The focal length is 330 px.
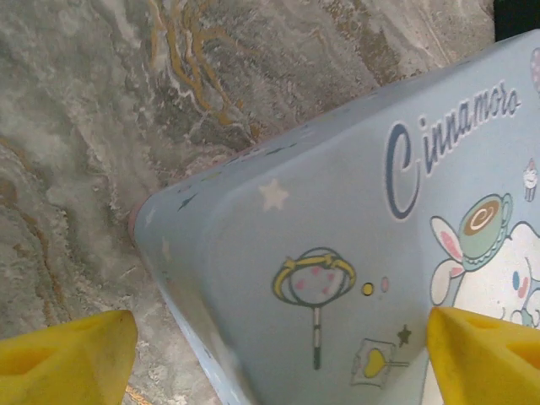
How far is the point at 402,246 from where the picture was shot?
0.283ft

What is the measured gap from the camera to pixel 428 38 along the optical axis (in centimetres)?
21.5

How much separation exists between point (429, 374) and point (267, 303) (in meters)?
0.063

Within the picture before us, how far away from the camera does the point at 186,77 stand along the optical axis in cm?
12.8

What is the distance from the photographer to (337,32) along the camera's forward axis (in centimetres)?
17.0

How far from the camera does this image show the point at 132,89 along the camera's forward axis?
11.8cm

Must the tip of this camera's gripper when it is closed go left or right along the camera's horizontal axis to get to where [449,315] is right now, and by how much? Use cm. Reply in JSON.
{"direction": "right", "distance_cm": 4.3}

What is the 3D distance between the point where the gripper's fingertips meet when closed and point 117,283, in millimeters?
61

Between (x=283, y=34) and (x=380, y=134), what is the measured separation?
97 millimetres

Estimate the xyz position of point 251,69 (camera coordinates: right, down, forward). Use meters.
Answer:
(-0.007, -0.058, 0.144)

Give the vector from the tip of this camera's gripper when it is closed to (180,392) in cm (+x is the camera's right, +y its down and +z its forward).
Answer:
(-3.7, 4.2, 3.8)

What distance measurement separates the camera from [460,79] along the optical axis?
10.0 cm

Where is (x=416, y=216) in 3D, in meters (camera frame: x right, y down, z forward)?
(0.040, 0.004, 0.089)

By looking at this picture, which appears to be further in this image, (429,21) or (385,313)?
(429,21)

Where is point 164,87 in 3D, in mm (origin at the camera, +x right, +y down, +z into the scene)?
(-39, -43, 124)

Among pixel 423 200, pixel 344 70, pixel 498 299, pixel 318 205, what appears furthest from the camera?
pixel 344 70

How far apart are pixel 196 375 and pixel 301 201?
0.105 meters

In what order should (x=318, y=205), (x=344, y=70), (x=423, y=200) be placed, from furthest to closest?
(x=344, y=70) > (x=423, y=200) > (x=318, y=205)

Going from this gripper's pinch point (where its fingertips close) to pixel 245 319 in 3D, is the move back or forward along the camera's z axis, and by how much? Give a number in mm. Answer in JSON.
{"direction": "back", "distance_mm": 31}

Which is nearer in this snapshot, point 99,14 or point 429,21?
point 99,14

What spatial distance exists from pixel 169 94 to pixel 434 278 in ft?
0.362

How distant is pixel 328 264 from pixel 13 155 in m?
0.099

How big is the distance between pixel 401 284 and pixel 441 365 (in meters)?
0.022

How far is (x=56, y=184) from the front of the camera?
10.6 cm

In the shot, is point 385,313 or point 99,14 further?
point 99,14

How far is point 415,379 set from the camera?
0.092m

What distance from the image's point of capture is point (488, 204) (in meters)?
0.111
